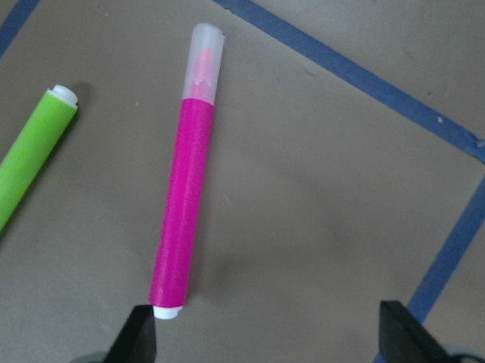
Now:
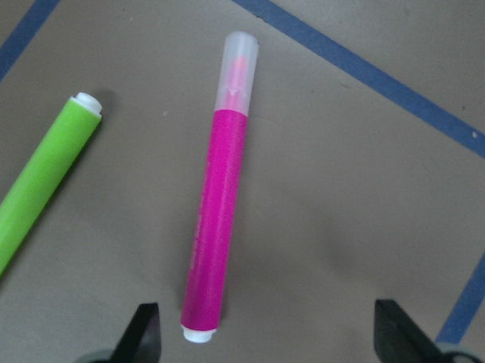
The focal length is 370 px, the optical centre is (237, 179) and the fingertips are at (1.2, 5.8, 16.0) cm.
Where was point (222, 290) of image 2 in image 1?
[188, 268]
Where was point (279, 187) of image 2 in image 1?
[245, 173]
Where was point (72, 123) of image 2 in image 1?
[49, 114]
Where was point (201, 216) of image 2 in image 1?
[168, 201]
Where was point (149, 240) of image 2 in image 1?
[123, 223]
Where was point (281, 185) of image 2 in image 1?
[247, 171]
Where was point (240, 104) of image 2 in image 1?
[205, 93]
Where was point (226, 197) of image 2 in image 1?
[191, 183]
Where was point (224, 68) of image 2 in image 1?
[190, 59]
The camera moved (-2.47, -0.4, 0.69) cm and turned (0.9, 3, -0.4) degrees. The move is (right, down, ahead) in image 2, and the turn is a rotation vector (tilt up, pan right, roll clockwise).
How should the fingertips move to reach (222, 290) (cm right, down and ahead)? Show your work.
Match in image 1: (188, 268)
Lens distortion: small
Without the rotation = (188, 268) rotated by (-0.9, -3, 0.4) degrees = (167, 275)
Shift in x = 167 − 222 = -55 px
Pixels from centre = 167 − 237 = -70 px
Depth = (focal length × move right − pixels from centre × move ahead) / shift = (370 × (-2.47) − (-70) × 0.69) / (-55) = (-913.9 − (-48.3)) / (-55) = -865.6 / (-55) = 15.7 cm
Right of the camera = (x − centre x) × depth / focal length = (222 − 237) × 15.7 / 370 = -0.6 cm
Down from the camera = (y − centre y) × depth / focal length = (290 − 179) × 15.7 / 370 = 4.7 cm
From the fingertips = (right, down, depth) − fingertips = (-0.6, 4.7, 15.7) − (1.2, 5.8, 16.0) = (-1.8, -1.1, -0.3) cm
Between the fingers? maybe
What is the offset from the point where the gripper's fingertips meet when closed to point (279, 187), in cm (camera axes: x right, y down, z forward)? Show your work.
Match in image 1: (245, 173)
Lens distortion: small
Without the rotation = (245, 173) rotated by (-0.9, -3, 0.4) degrees = (226, 179)
Shift in x = 226 − 279 = -53 px
Pixels from centre = 226 − 237 = -11 px
Depth = (focal length × move right − pixels from centre × move ahead) / shift = (370 × (-2.47) − (-11) × 0.69) / (-53) = (-913.9 − (-7.59)) / (-53) = -906.31 / (-53) = 17.1 cm
Right of the camera = (x − centre x) × depth / focal length = (279 − 237) × 17.1 / 370 = 1.9 cm
Down from the camera = (y − centre y) × depth / focal length = (187 − 179) × 17.1 / 370 = 0.4 cm
From the fingertips = (right, down, depth) − fingertips = (1.9, 0.4, 17.1) − (1.2, 5.8, 16.0) = (0.7, -5.4, 1.1) cm
Between the fingers? no
